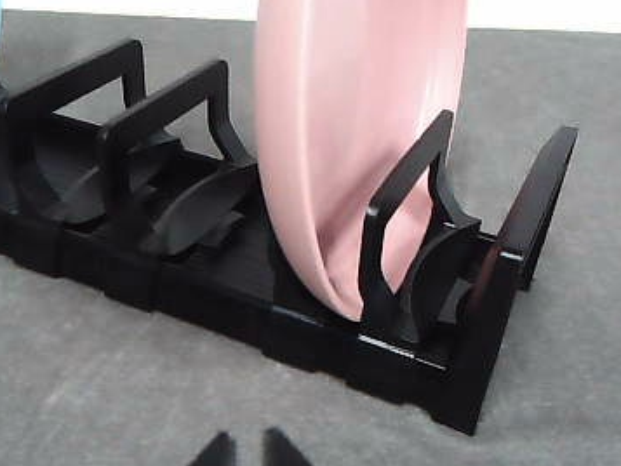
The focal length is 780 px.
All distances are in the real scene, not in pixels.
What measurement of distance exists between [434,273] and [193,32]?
0.41m

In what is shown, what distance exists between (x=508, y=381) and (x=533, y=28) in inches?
19.89

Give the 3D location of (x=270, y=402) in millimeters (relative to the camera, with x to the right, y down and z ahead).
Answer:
(-15, 65, 298)

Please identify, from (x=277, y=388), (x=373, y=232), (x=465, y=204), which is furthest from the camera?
(x=465, y=204)

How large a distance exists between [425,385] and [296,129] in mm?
119

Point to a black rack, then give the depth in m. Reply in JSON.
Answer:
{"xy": [199, 226], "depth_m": 0.365}

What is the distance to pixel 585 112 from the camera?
585 millimetres

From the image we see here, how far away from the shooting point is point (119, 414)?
28.4 centimetres

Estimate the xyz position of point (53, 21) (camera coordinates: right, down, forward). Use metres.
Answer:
(-0.218, -0.179, 0.662)

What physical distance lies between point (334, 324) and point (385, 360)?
0.077ft

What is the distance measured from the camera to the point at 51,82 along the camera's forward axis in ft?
1.15

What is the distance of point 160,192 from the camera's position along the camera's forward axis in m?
0.41

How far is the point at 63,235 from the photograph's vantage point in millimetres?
342

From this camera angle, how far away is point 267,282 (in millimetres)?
361

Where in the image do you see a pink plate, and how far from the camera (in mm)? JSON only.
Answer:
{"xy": [355, 63], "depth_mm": 346}

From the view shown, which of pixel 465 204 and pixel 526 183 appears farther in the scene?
pixel 465 204

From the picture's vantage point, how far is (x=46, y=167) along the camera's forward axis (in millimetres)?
420

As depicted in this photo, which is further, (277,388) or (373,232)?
(277,388)

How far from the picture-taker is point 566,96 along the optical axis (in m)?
0.61
